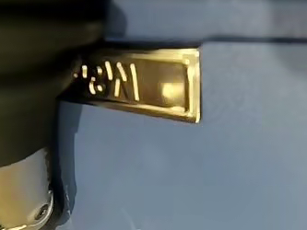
What's the camera's distance to the spot at pixel <124, 137>?
Answer: The spot at pixel <124, 137> sits about 3.5 inches away.
the depth at the spot at pixel <236, 174>?
Answer: It's 3.1 inches away.
So how far is the spot at pixel <124, 137> from the spot at pixel <236, 174>?
Answer: roughly 1.3 inches
